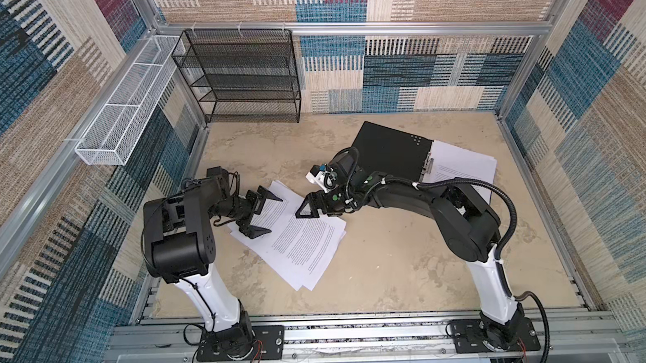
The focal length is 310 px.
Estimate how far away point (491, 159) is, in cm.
109.4
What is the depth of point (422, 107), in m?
1.264
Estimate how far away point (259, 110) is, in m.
1.242
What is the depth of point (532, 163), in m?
1.098
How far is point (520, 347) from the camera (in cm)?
73.2
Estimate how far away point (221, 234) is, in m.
0.913
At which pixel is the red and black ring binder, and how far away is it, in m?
(398, 154), 1.114 m
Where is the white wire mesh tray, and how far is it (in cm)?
(159, 59), 91.6 cm
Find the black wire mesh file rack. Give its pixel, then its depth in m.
(238, 76), 1.129 m
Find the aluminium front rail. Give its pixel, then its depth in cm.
(159, 343), 76.6 cm
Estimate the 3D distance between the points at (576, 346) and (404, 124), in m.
0.795
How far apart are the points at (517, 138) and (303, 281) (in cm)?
92.8
